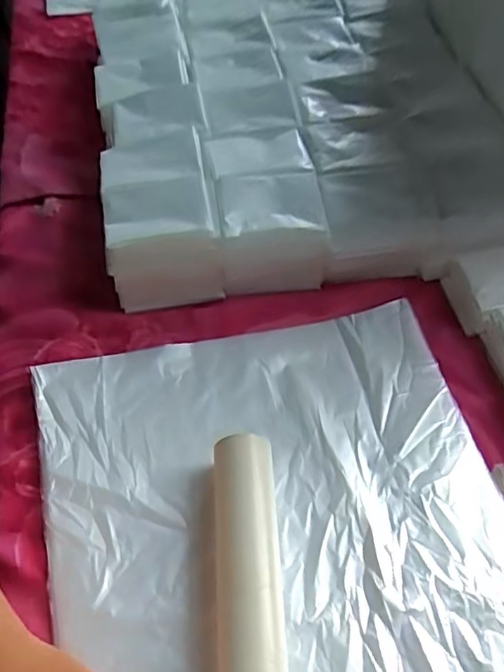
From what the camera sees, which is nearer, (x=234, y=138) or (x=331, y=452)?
(x=331, y=452)

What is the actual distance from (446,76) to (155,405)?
0.397 meters

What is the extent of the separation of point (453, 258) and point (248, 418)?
0.751 feet

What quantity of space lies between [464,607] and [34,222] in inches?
19.57

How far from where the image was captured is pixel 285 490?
14.96 inches

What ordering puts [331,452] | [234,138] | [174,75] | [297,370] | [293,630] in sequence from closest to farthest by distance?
[293,630] < [331,452] < [297,370] < [234,138] < [174,75]

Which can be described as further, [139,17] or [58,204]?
[139,17]

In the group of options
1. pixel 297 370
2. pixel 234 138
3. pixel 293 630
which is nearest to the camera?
pixel 293 630

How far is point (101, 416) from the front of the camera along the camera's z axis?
1.341ft

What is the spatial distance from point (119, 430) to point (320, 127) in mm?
333

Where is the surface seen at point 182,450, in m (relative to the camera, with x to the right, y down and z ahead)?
(-0.052, 0.086, 0.397)

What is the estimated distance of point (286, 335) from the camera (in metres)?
0.469

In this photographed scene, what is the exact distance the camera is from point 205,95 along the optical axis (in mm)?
592

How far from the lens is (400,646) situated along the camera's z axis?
313 mm

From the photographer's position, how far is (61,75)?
726 millimetres

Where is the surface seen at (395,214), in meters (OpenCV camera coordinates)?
(0.116, -0.092, 0.494)

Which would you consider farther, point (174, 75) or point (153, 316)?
point (174, 75)

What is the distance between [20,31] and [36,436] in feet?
2.231

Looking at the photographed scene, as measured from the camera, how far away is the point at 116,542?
13.72 inches

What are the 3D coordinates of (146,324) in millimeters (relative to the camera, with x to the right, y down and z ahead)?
(-91, -5, 476)

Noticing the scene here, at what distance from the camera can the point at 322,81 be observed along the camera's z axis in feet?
1.950

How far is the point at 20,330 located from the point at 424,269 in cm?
34.9

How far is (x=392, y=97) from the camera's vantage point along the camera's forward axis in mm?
569
